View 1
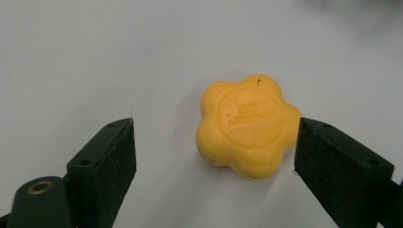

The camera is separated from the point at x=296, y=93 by 181 mm.
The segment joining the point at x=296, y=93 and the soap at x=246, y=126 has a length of 68 mm.
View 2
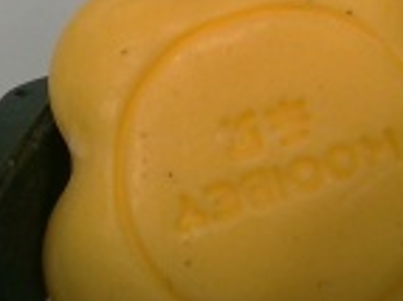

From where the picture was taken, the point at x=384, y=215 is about 67 mm away.
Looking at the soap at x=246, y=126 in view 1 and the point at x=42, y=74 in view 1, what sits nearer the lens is the soap at x=246, y=126 in view 1.
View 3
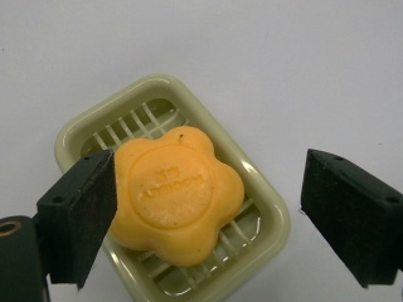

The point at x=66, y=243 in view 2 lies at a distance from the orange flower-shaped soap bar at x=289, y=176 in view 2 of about 26 mm.
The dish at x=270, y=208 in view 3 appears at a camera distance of 136 mm.
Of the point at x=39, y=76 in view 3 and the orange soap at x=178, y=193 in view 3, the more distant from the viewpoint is the point at x=39, y=76 in view 3.
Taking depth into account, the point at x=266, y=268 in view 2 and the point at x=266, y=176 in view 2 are 10 mm apart.
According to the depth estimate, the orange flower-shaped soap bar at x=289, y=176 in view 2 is 66 mm from the camera.
